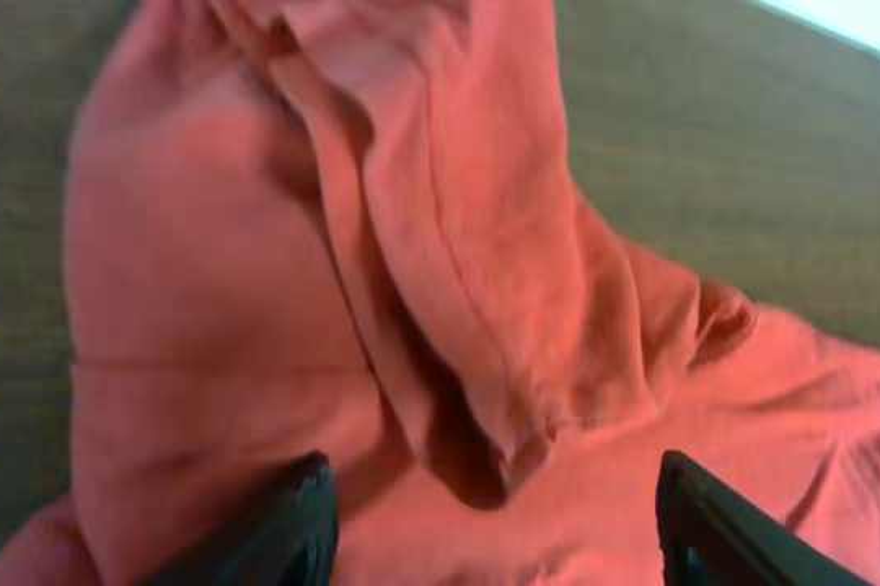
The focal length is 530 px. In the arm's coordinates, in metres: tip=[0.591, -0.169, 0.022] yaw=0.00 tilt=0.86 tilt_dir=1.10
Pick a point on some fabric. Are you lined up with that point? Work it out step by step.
Fabric: at (362, 293)
Spot straight below the gripper: (433, 473)
Offset right in the image ≈ -0.021 m
Offset up in the image ≈ 0.039 m
Image right, in the arm's axes = (cos(yaw), sin(yaw)) = (cos(0.00), sin(0.00)) = (1.000, 0.000)
Image up, in the arm's axes = (-sin(yaw), cos(yaw)) = (0.000, 1.000)
Move = offset right × image right + offset up × image up = -0.021 × (1.000, 0.000) + 0.039 × (0.000, 1.000) = (-0.021, 0.039) m
Target = tip + move = (0.591, -0.169) + (-0.021, 0.039) = (0.570, -0.130) m
Distance to move = √((-0.021)² + 0.039²) = 0.044 m
Lined up (within 0.02 m)? 0.044 ≥ 0.02, so no
